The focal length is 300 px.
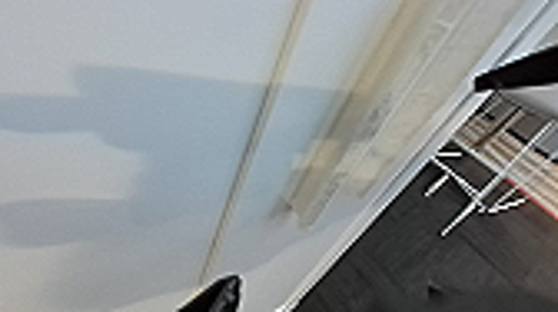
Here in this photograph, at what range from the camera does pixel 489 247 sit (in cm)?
168.3

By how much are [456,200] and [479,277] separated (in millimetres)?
548

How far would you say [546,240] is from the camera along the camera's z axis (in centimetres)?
188.1

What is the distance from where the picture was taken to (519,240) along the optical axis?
1801 mm

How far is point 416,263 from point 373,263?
249 millimetres

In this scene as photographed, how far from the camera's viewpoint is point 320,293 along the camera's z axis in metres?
1.187

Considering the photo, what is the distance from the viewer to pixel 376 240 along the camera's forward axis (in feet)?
4.838

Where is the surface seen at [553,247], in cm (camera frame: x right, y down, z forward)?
(174.5, 52.2, 185.5)

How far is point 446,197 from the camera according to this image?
190.2cm

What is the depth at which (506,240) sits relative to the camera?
1765 millimetres

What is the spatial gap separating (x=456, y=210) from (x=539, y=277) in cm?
51.4

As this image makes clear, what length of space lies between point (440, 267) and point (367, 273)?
1.431 feet

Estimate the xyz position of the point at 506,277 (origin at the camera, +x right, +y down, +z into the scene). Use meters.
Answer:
(1.215, 0.594, 1.551)

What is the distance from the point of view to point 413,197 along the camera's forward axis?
1809 millimetres

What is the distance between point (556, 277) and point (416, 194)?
85.4 cm

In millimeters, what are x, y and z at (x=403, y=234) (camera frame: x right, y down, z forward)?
(675, 367, 1560)

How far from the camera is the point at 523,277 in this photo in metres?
1.585

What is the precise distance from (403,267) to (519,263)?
80.3 cm
